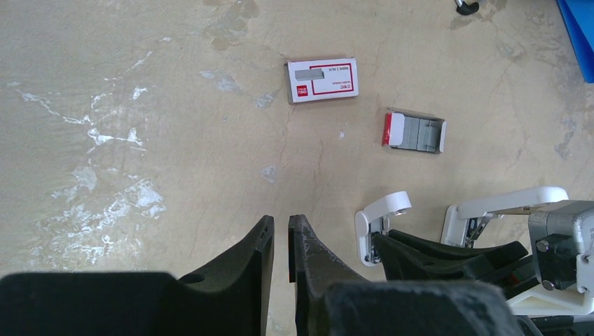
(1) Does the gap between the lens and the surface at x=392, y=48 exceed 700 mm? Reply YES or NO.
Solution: NO
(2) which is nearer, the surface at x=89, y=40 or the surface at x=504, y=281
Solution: the surface at x=504, y=281
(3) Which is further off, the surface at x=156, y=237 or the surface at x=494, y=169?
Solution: the surface at x=494, y=169
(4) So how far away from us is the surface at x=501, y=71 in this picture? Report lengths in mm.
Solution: approximately 370 mm
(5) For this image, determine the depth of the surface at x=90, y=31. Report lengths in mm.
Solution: approximately 238 mm
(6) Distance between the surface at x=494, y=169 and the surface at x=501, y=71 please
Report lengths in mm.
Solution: approximately 122 mm
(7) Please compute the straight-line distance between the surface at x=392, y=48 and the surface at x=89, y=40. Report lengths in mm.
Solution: approximately 281 mm
